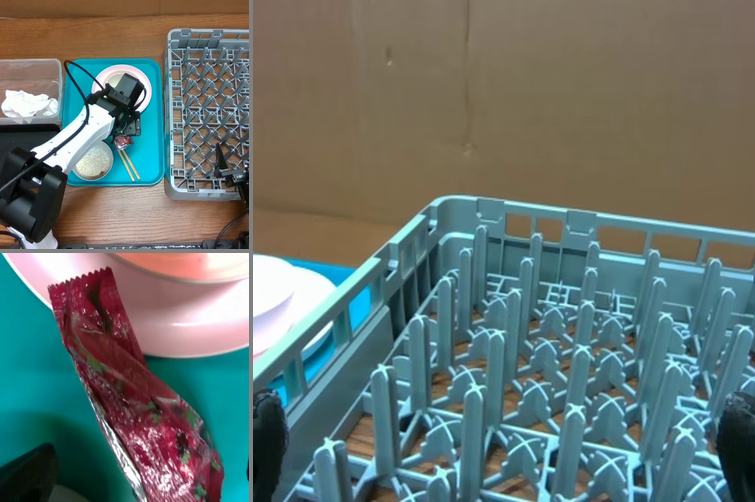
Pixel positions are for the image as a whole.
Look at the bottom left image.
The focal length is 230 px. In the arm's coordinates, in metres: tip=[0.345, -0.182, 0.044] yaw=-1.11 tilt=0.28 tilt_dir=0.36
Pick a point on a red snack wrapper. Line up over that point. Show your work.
Red snack wrapper: pixel (139, 402)
Where the gripper would land: (151, 443)
Gap right in the image: about -0.005 m
Gap up in the image: about 0.021 m
Image right, in the arm's axes = (cos(yaw), sin(yaw)) = (cos(-1.11), sin(-1.11)) = (0.445, -0.896)
Image up, in the arm's axes = (-sin(yaw), cos(yaw)) = (0.896, 0.445)
Move = gap right * image right + gap up * image up = -0.005 * (0.445, -0.896) + 0.021 * (0.896, 0.445) = (0.017, 0.014) m
Target = tip + move = (0.345, -0.182) + (0.017, 0.014) = (0.362, -0.168) m
Distance to move = sqrt(0.017^2 + 0.014^2) = 0.022 m
Already lined up (within 0.02 m)? 0.022 >= 0.02, so no
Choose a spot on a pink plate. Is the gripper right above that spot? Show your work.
Pink plate: pixel (210, 309)
Where the gripper would land: (151, 443)
Gap right in the image: about 0.031 m
Gap up in the image: about 0.063 m
Image right, in the arm's axes = (cos(yaw), sin(yaw)) = (cos(-1.11), sin(-1.11)) = (0.445, -0.896)
Image up, in the arm's axes = (-sin(yaw), cos(yaw)) = (0.896, 0.445)
Move = gap right * image right + gap up * image up = 0.031 * (0.445, -0.896) + 0.063 * (0.896, 0.445) = (0.070, 0.000) m
Target = tip + move = (0.345, -0.182) + (0.070, 0.000) = (0.415, -0.182) m
Distance to move = sqrt(0.070^2 + 0.000^2) = 0.070 m
Lined up (within 0.02 m)? 0.070 >= 0.02, so no
